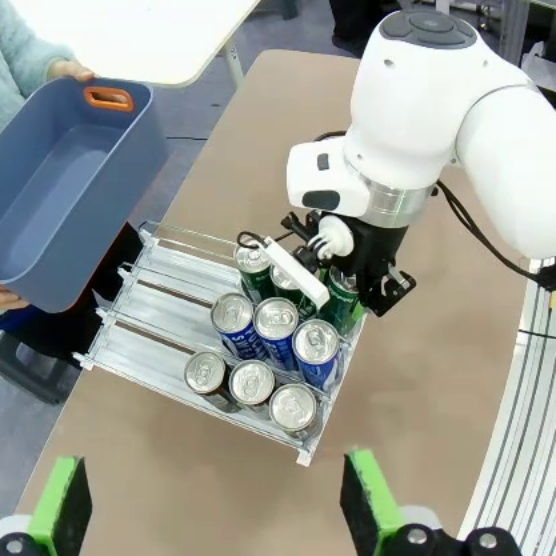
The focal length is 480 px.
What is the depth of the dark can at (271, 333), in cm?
52.1
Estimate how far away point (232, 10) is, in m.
1.04
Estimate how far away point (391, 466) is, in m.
0.57
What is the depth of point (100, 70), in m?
1.06
